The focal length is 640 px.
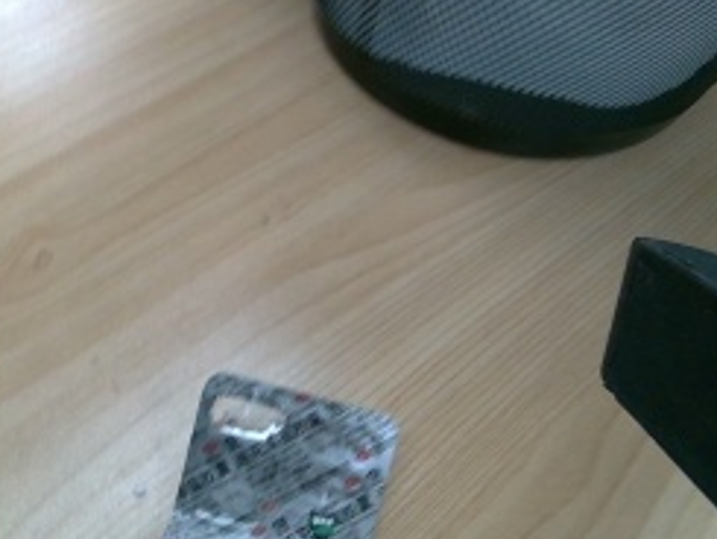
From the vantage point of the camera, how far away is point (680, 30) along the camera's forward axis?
243 mm

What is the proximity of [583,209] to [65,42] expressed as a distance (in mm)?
235

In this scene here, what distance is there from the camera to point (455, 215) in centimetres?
25.8

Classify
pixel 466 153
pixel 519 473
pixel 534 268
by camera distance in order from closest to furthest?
pixel 519 473
pixel 534 268
pixel 466 153

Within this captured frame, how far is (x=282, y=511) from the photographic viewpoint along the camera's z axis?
18.4 cm

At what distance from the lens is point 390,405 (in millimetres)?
214

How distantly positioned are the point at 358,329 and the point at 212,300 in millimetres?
53

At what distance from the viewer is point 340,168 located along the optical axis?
261 millimetres

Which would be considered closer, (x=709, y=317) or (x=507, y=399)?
(x=709, y=317)

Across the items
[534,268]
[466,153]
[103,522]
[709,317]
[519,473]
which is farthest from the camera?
[466,153]

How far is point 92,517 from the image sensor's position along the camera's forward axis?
179 millimetres

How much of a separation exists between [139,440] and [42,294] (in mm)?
64

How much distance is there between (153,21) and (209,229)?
120mm

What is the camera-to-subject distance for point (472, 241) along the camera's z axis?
25.3 centimetres

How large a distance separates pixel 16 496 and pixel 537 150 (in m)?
0.232

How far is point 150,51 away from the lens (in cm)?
27.6

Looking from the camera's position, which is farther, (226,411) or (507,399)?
(507,399)

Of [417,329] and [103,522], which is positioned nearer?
[103,522]

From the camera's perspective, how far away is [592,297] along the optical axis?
25.0 cm

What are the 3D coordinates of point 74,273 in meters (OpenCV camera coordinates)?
(-0.102, 0.002, 0.216)

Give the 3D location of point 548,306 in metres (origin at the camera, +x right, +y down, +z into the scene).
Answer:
(0.068, 0.013, 0.245)

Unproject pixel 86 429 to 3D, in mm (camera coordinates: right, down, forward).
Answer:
(-86, 51, 191)

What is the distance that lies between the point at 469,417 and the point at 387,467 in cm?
4.4
